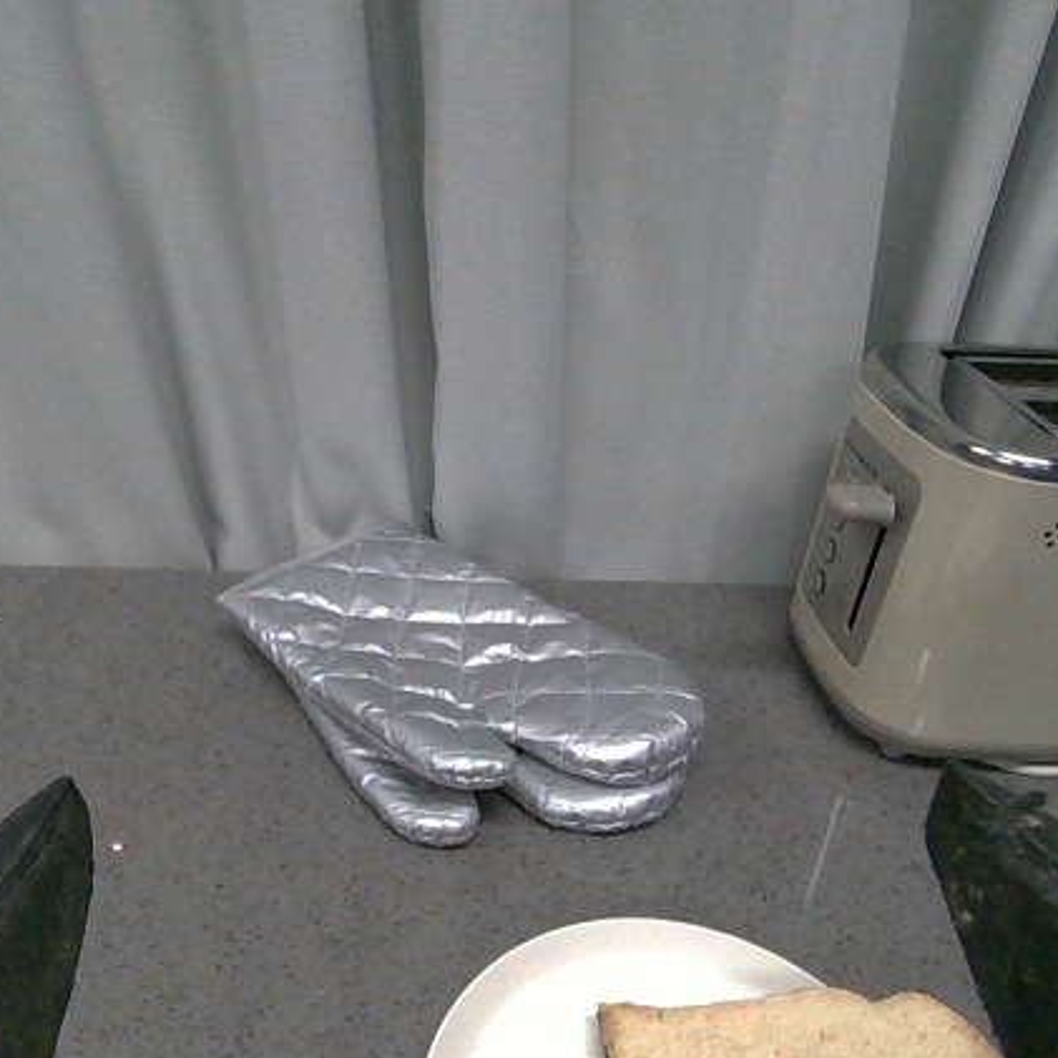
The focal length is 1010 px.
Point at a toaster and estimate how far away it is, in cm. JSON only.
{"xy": [998, 604], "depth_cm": 47.3}
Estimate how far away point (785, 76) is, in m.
0.518
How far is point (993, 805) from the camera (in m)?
0.088
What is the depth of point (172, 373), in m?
0.632
